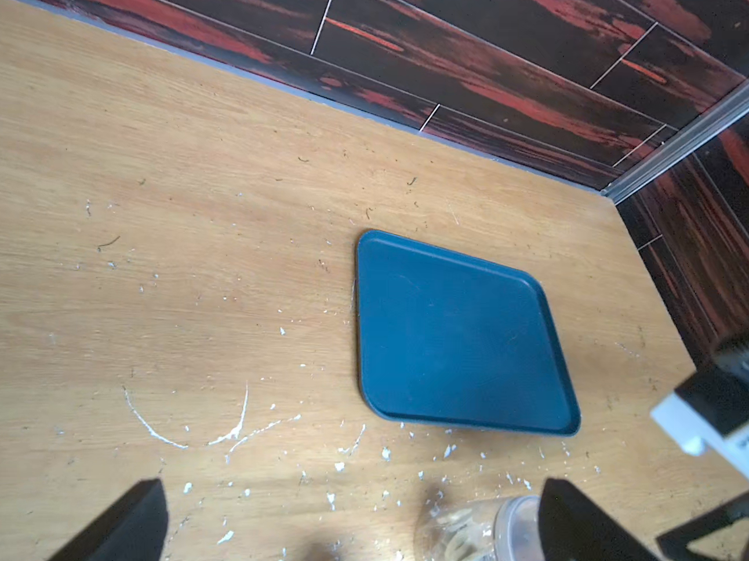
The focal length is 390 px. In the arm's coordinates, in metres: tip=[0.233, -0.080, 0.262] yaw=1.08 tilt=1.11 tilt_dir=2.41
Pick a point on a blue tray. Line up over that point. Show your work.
Blue tray: pixel (456, 337)
Spot straight below the gripper: (203, 537)
Gap right in the picture ≈ 0.260 m
Gap up in the picture ≈ 0.197 m
Picture right, in the arm's axes = (cos(yaw), sin(yaw)) = (cos(1.08), sin(1.08)) = (0.471, 0.882)
Picture up, in the arm's axes = (-sin(yaw), cos(yaw)) = (-0.882, 0.471)
Move = gap right × picture right + gap up × picture up = 0.260 × (0.471, 0.882) + 0.197 × (-0.882, 0.471) = (-0.051, 0.322) m
New position = tip + move = (0.233, -0.080) + (-0.051, 0.322) = (0.182, 0.242) m
Distance to move = √((-0.051)² + 0.322²) = 0.326 m
Lined up before moving (within 0.02 m)? 0.326 ≥ 0.02, so no
